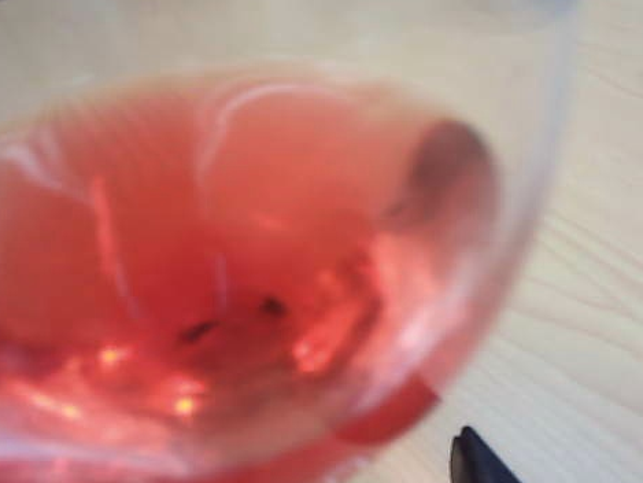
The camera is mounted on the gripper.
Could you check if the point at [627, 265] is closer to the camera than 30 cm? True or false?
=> True.
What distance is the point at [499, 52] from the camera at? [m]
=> Estimated at 0.425 m.
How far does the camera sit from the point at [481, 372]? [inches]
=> 8.4 in, roughly.
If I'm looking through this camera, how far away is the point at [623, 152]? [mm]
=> Looks like 310 mm.
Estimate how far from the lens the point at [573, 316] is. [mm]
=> Maybe 228 mm.
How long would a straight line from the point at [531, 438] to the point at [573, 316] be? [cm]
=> Looks like 5.6 cm.
